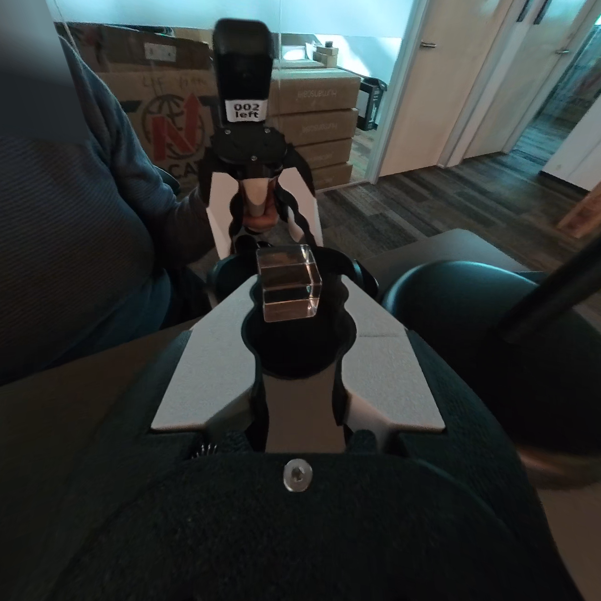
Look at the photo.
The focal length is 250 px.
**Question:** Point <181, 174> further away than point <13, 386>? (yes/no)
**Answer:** Yes

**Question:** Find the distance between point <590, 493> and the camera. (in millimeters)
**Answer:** That's 199 millimetres.

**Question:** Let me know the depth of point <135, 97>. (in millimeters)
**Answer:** Looks like 1292 millimetres.

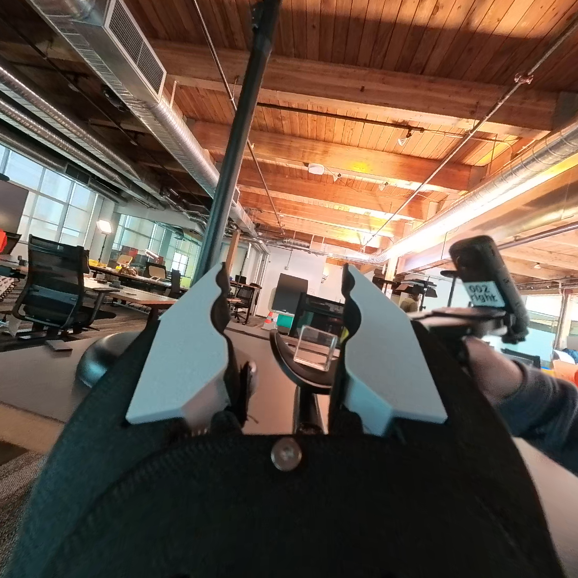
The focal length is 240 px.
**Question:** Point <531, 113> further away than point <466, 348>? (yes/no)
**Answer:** Yes

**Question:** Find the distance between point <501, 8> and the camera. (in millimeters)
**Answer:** That's 1819 millimetres.

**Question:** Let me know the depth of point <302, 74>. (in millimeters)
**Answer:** Looks like 2539 millimetres.

